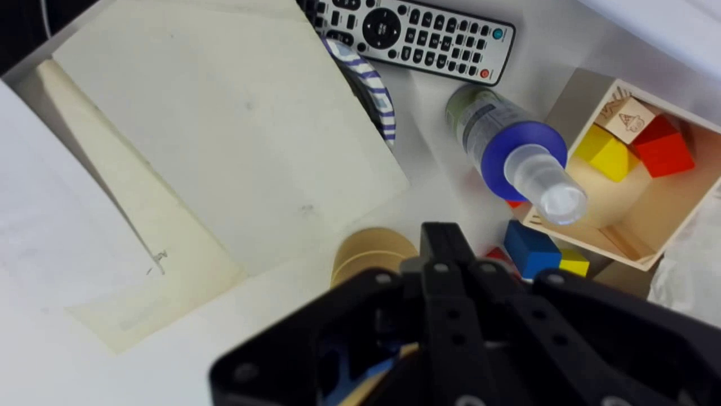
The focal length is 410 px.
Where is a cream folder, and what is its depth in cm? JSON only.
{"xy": [243, 124], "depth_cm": 33.0}
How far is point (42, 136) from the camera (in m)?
0.322
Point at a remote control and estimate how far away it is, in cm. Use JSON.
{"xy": [427, 39], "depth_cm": 33.0}
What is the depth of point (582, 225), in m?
0.421
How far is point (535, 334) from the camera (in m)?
0.090
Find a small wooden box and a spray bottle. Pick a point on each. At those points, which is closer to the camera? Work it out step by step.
Small wooden box: at (596, 241), depth ≈ 39.7 cm
Spray bottle: at (496, 135), depth ≈ 26.8 cm
Compare the depths: 26.8 < 39.7
Closer: spray bottle
